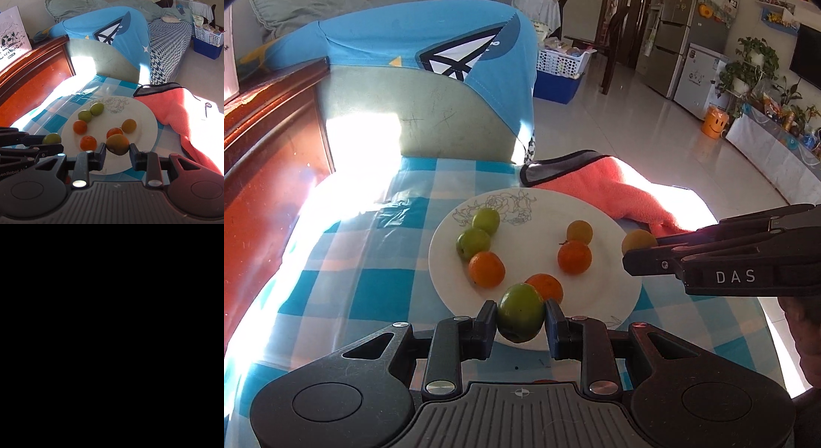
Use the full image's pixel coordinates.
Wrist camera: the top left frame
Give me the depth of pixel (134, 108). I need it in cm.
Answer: 29.4 centimetres
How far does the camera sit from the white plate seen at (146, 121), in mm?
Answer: 260 millimetres
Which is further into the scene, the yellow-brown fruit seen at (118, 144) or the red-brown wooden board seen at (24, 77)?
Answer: the red-brown wooden board
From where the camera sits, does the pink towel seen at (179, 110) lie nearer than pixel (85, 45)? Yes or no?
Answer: yes
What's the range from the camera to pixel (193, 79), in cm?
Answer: 91.3 centimetres
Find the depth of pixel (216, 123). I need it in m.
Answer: 0.217 metres
